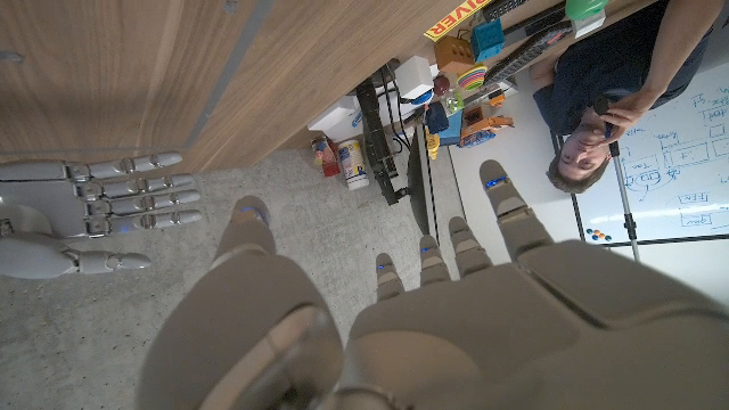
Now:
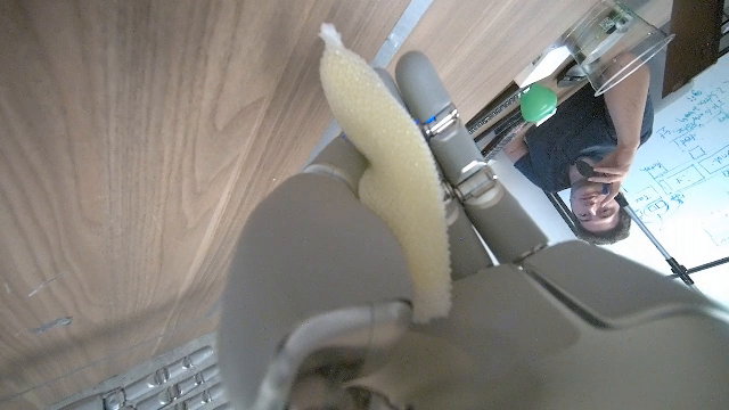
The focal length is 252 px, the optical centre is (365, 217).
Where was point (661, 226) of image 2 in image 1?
[643, 196]
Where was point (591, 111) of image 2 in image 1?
[638, 45]
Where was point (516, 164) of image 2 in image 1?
[536, 94]
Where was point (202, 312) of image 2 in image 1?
[179, 137]
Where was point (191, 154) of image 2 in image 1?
out of view
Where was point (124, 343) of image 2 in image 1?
[96, 138]
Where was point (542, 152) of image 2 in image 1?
[568, 84]
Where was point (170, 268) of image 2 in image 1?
[134, 37]
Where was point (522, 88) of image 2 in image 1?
out of view
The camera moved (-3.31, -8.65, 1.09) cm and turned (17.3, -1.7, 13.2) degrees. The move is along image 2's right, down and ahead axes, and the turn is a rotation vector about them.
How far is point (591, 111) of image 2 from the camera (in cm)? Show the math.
Same point in image 1: (638, 45)
Lens distortion: small, but non-square pixels can throw off triangulation
Estimated depth: about 100.3 cm
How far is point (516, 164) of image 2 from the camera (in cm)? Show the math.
Same point in image 1: (536, 94)
Lens distortion: small, but non-square pixels can throw off triangulation
Estimated depth: about 132.7 cm
